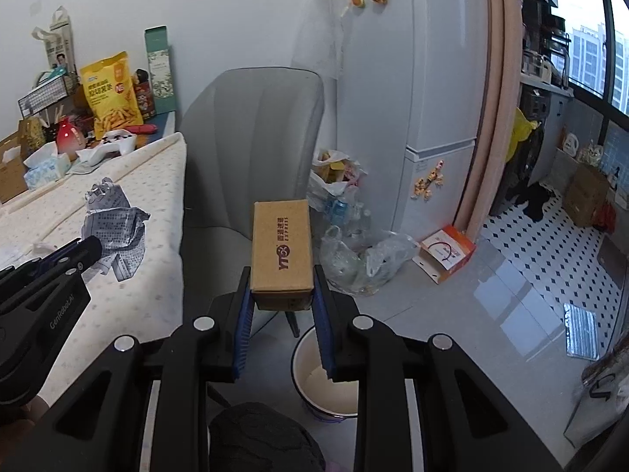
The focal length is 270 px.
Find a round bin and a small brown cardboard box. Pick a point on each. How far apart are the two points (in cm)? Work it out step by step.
Round bin: at (332, 401), depth: about 56.1 cm
Small brown cardboard box: at (281, 248), depth: about 11.2 cm
Difference in the image plane: about 52.4 cm
Depth difference = 56.1 - 11.2 = 44.9 cm
Distance = sqrt(difference in the image plane^2 + depth difference^2) = sqrt(52.4^2 + 44.9^2) = 69.0 cm
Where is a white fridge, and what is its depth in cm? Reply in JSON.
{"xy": [409, 94], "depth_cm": 76.7}
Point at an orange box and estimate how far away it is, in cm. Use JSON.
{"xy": [446, 252], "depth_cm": 104.8}
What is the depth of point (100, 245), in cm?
16.8
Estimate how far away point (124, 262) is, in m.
0.181
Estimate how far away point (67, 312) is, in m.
0.082
